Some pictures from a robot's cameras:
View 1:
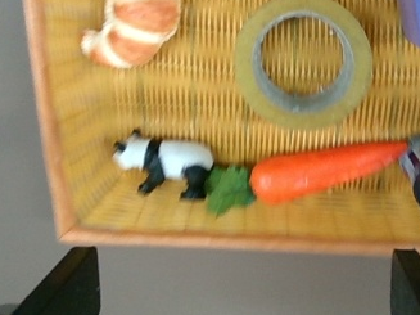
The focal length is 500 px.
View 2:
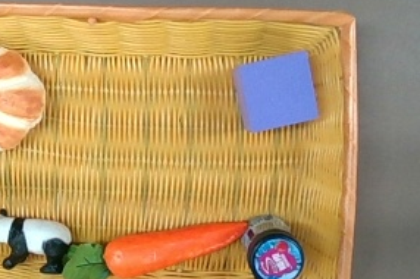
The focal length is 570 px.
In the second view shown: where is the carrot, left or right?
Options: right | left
left
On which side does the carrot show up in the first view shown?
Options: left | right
right
